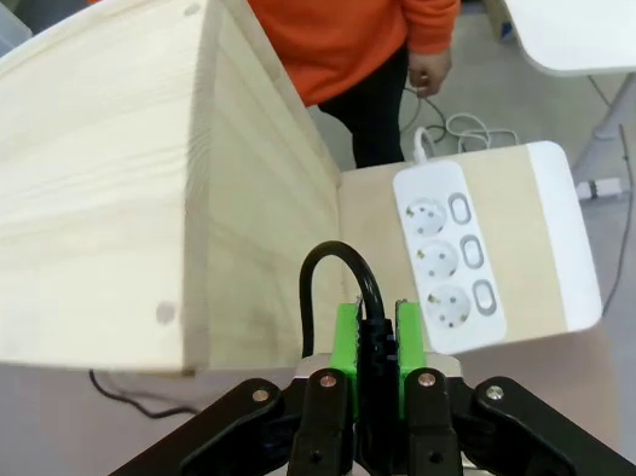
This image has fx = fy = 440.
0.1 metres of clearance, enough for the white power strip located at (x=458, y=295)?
yes
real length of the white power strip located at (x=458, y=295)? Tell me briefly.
Roughly 0.177 metres at its longest.
